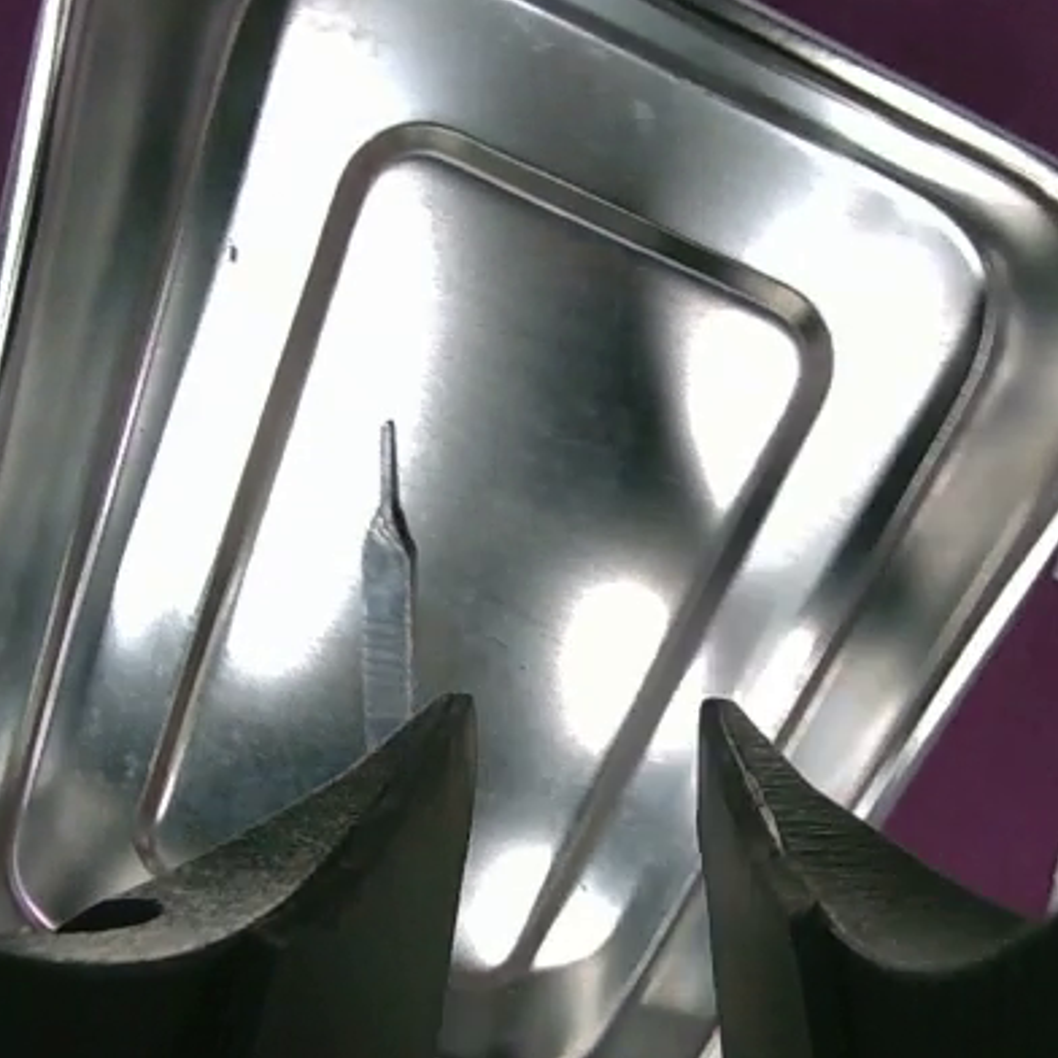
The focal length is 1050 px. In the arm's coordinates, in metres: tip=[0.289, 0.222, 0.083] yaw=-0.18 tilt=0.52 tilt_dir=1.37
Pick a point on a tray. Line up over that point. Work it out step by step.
Tray: pixel (754, 357)
Where the gripper would land: (592, 573)
Error right in the image: about 0.030 m
Error up in the image: about 0.043 m
Image right, in the arm's axes = (cos(yaw), sin(yaw)) = (cos(-0.18), sin(-0.18)) = (0.984, -0.179)
Image up, in the arm's axes = (-sin(yaw), cos(yaw)) = (0.179, 0.984)
Move = error right * image right + error up * image up = 0.030 * (0.984, -0.179) + 0.043 * (0.179, 0.984) = (0.037, 0.037) m
New position = tip + move = (0.289, 0.222) + (0.037, 0.037) = (0.326, 0.259) m
Distance to move = sqrt(0.037^2 + 0.037^2) = 0.052 m
Lined up to begin with (within 0.02 m)? 0.052 >= 0.02, so no
